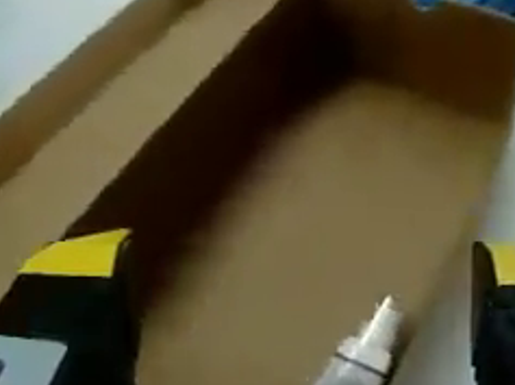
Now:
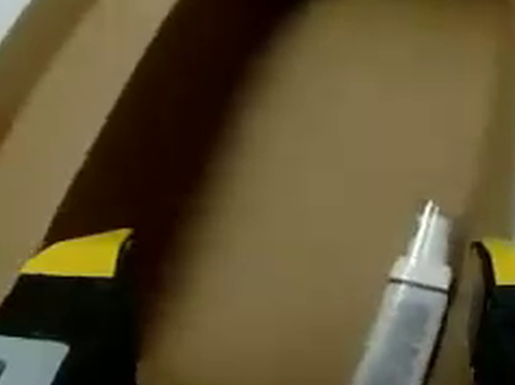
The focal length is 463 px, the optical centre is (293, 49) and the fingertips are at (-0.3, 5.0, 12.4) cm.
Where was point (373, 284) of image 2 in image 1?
[324, 354]
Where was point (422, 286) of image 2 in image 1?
[363, 365]
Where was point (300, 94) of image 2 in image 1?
[296, 185]
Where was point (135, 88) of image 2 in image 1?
[150, 150]
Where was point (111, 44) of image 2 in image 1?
[137, 105]
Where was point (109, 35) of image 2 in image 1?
[137, 97]
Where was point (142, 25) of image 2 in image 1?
[168, 95]
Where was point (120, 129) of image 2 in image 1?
[129, 182]
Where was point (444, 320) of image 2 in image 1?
out of view
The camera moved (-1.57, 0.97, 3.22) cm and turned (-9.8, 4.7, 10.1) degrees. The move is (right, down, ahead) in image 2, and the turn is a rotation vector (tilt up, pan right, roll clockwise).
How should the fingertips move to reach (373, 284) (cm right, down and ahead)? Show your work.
Same point in image 1: (324, 354)
Lens distortion: too large to triangulate
Depth by eye ≈ 19.6 cm
Right of the camera ≈ 3.8 cm
Down from the camera ≈ 11.1 cm
Offset = (right, down, depth) − fingertips = (3.8, 11.1, 19.6) − (-0.3, 5.0, 12.4) = (4.1, 6.1, 7.2) cm
Would closing now pinch that exact spot? no
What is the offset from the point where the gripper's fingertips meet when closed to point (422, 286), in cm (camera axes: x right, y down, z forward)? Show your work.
Same point in image 1: (363, 365)
Lens distortion: too large to triangulate
Depth by eye ≈ 17.3 cm
Right of the camera ≈ 5.5 cm
Down from the camera ≈ 10.1 cm
Offset = (right, down, depth) − fingertips = (5.5, 10.1, 17.3) − (-0.3, 5.0, 12.4) = (5.8, 5.1, 4.9) cm
Would closing now pinch that exact spot? no
